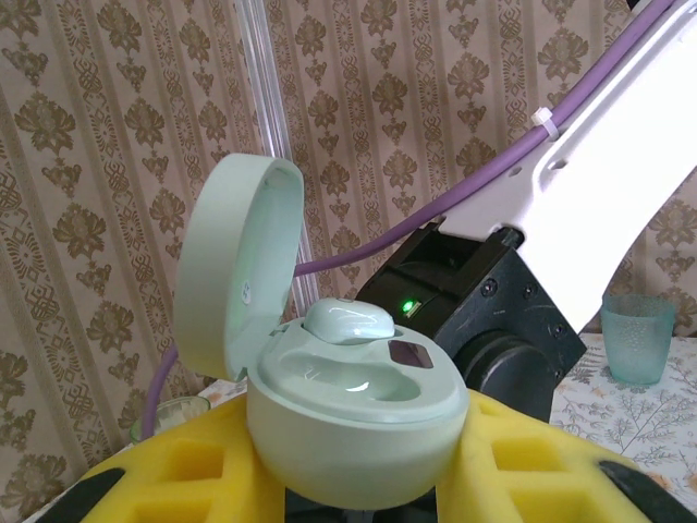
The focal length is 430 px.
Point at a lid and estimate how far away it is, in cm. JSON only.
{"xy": [211, 313], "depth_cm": 7.4}
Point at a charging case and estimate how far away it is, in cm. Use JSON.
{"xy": [356, 402], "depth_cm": 6.5}
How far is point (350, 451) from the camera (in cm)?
6.3
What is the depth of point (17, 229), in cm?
48.9
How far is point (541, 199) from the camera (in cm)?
15.8
